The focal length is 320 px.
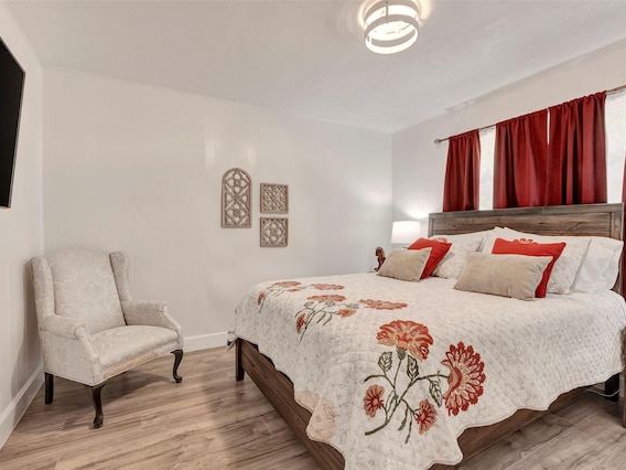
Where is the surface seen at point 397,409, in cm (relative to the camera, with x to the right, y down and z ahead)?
(30, 63, 115)

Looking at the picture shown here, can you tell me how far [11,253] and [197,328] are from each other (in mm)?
1690

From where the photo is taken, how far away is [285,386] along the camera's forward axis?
1.84 meters

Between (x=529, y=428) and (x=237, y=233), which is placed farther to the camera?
(x=237, y=233)

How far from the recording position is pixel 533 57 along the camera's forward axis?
2544 mm

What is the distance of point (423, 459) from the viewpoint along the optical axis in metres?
1.15

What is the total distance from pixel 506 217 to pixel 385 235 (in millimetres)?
1708

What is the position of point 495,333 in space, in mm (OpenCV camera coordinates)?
(867, 469, 1523)

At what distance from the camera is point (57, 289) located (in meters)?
2.33

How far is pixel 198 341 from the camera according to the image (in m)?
3.26

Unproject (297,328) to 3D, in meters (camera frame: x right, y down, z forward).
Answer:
(-0.09, 0.50, 1.71)

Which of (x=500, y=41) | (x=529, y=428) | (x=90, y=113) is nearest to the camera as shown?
(x=529, y=428)

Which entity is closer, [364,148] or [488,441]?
[488,441]

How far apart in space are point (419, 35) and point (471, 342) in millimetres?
2034

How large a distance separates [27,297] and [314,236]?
2.69 meters

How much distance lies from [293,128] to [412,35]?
1988mm

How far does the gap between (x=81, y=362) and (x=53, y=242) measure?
129 cm

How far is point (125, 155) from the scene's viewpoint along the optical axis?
9.71 ft

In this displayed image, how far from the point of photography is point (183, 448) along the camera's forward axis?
1.75 metres

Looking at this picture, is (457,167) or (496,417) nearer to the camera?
(496,417)

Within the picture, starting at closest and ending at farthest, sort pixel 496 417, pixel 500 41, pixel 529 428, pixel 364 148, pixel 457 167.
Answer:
pixel 496 417
pixel 529 428
pixel 500 41
pixel 457 167
pixel 364 148

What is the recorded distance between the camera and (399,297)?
2.04 meters

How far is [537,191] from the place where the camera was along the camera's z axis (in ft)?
9.33
